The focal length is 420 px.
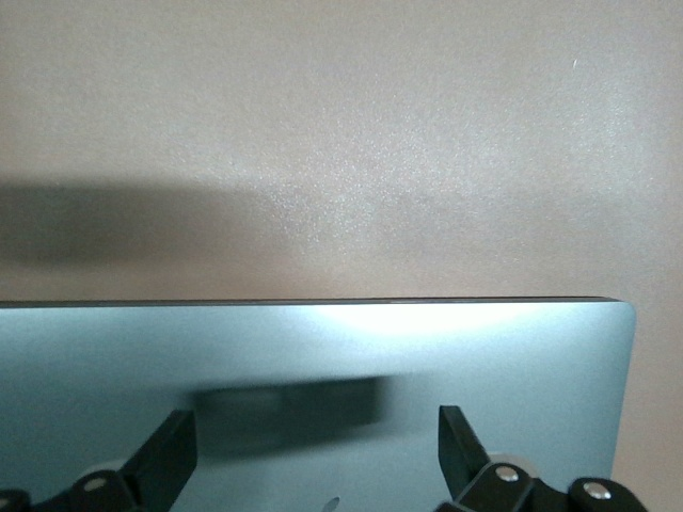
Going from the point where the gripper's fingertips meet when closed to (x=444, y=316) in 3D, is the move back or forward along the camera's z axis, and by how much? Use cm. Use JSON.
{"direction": "forward", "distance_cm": 2.0}

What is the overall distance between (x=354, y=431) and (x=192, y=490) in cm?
7.3

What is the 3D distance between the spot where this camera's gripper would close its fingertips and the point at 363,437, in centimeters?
3.3

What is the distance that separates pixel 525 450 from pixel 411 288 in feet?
0.339

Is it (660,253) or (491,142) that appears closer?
(491,142)

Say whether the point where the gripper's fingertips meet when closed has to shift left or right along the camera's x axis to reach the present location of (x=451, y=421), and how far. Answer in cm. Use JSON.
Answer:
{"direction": "right", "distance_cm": 4.5}

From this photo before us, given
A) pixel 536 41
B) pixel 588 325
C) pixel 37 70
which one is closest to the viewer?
pixel 37 70

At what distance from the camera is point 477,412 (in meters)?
0.195

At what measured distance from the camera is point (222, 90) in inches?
6.17

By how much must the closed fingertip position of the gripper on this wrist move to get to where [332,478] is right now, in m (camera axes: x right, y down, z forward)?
(0.005, 0.036, 0.021)

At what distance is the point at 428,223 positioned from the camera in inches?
7.14

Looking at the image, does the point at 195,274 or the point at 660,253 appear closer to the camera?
the point at 195,274

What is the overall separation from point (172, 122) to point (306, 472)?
156mm

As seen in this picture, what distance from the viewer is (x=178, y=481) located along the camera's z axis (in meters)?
0.135

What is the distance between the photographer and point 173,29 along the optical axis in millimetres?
150

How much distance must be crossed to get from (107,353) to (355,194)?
11.6 centimetres

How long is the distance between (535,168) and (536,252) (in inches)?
1.53

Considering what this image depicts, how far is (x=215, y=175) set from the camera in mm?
161

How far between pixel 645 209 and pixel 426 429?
151 mm

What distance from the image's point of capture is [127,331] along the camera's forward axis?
0.517 ft

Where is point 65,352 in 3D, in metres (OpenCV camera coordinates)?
(-0.105, 0.035, 0.154)

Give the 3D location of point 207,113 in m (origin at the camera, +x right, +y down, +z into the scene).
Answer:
(-0.052, -0.056, 0.157)

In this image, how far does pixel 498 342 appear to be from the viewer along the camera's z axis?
192 mm

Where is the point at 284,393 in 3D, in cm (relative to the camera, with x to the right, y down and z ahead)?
(-2.6, 5.6, 17.4)

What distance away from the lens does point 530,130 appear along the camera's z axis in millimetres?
183

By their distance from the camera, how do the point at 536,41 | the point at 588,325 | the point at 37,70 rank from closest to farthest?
the point at 37,70, the point at 536,41, the point at 588,325

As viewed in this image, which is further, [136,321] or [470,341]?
[470,341]
